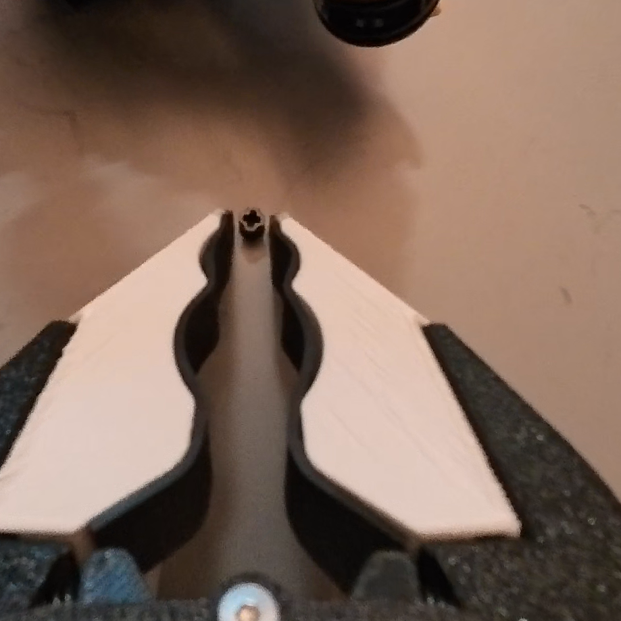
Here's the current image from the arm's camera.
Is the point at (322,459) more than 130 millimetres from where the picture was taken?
no

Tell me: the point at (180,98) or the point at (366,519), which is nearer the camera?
the point at (366,519)

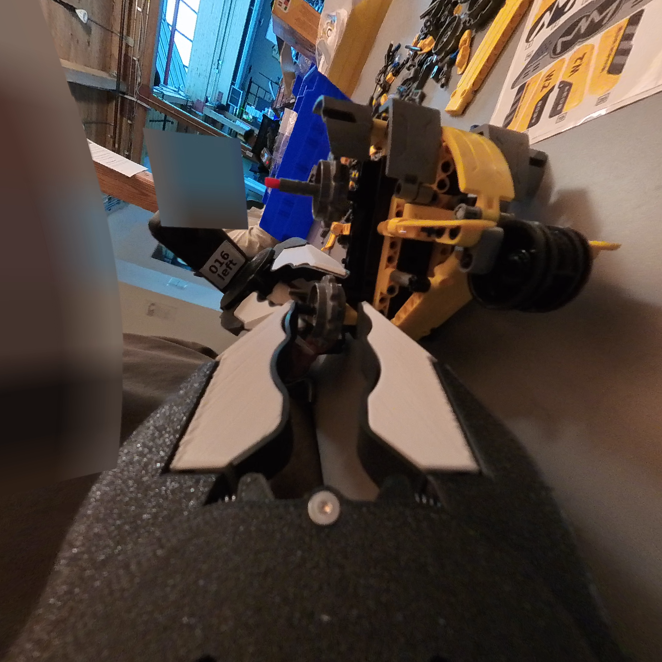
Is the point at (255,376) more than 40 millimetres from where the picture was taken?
yes

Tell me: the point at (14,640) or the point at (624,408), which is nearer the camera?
the point at (624,408)

